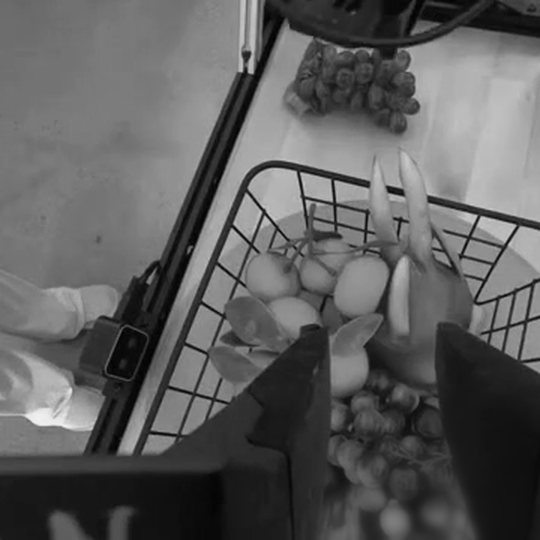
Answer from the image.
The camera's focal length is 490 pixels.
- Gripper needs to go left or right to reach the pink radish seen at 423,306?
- Right, as far as I can tell.
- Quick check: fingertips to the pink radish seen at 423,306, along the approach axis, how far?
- The pink radish seen at 423,306: 7.8 in.
